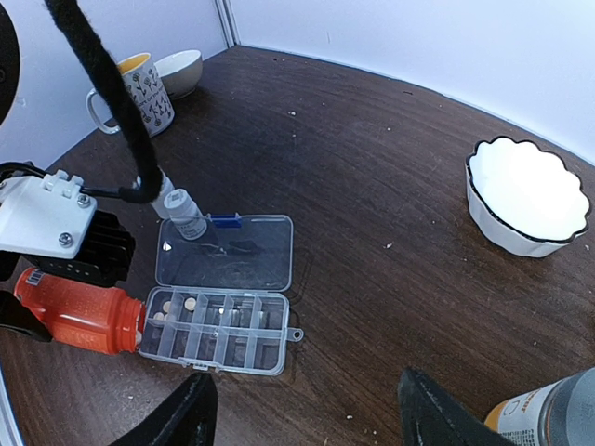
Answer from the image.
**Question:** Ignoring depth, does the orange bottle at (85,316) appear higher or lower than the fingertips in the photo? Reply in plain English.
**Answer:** In the photo, the orange bottle at (85,316) appears higher than the fingertips.

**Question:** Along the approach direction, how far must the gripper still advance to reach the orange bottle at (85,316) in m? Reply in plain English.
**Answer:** Something like 0.075 m.

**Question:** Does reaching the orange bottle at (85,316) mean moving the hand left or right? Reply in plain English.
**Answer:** I'm going with left.

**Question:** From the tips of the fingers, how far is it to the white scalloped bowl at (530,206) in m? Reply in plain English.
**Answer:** That's about 0.308 m.

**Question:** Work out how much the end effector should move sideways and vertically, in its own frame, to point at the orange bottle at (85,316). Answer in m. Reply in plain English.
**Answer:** The gripper should go 0.155 m left and 0.048 m down.

